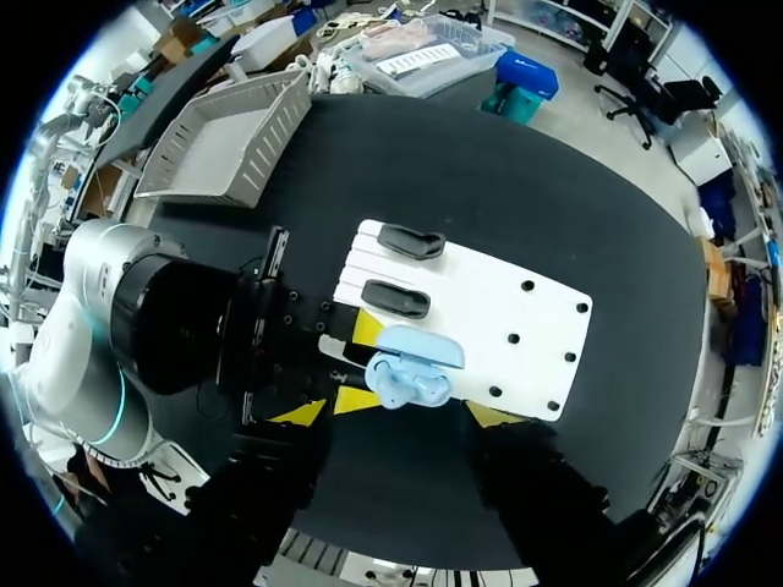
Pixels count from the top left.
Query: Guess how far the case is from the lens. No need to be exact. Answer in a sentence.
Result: Seen from the camera, the case lies at a depth of 5 inches.
